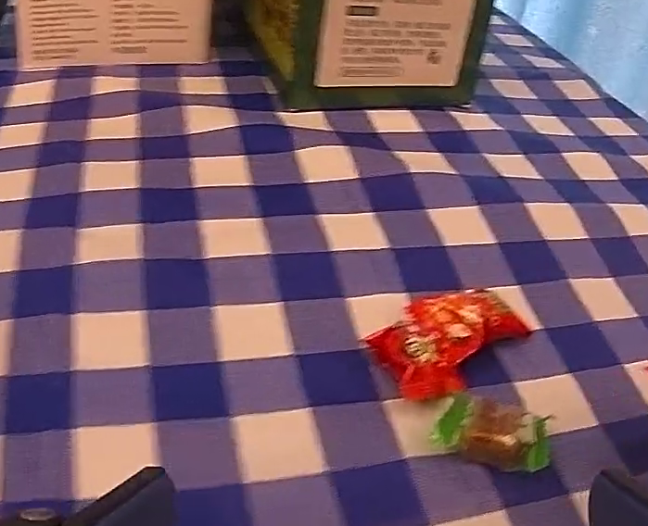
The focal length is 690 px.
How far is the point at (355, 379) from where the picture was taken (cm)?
26

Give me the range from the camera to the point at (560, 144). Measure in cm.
42

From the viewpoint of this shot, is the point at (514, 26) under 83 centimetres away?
Yes.

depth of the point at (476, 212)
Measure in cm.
34

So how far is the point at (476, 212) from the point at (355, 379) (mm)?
130

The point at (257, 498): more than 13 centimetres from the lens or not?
Yes.

